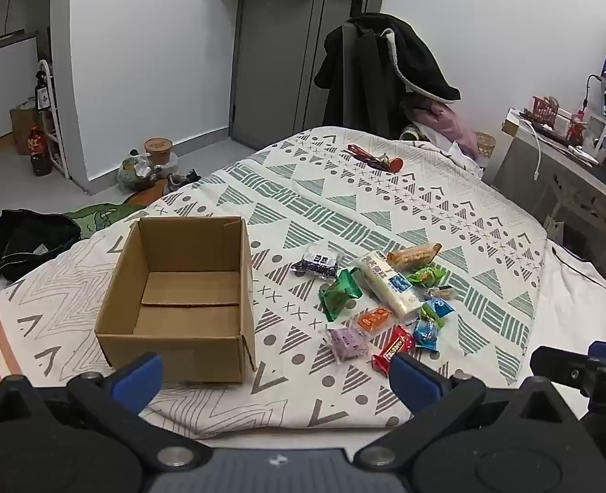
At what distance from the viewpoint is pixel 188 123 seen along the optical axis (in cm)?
166.6

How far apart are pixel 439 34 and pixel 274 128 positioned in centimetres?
98.7

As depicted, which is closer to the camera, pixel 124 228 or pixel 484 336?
pixel 484 336

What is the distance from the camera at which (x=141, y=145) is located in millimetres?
1489

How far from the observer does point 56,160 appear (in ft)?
4.679

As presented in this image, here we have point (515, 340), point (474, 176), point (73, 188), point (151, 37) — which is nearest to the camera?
point (515, 340)

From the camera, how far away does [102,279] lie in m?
0.451

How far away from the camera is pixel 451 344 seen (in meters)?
0.439

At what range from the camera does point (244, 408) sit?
327mm

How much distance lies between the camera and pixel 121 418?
0.065 metres

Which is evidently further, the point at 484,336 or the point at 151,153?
the point at 151,153

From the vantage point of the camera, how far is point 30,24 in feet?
5.122

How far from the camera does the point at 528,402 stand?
73 mm

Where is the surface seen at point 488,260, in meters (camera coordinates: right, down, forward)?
(0.369, 0.022, 0.616)

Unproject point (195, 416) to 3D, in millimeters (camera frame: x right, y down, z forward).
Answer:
(-109, 174, 313)

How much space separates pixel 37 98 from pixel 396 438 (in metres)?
1.837

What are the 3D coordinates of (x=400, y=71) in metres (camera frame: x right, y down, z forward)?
(0.314, -0.551, 0.962)

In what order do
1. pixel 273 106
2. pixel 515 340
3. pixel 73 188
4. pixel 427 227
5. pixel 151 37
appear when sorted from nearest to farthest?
pixel 515 340 < pixel 427 227 < pixel 151 37 < pixel 73 188 < pixel 273 106

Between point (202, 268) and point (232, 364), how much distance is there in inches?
8.07

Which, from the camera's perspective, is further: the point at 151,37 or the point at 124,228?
the point at 151,37

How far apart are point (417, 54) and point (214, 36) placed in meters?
1.073

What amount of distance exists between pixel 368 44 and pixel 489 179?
54.1cm

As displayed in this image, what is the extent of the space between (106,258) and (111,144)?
44.31 inches
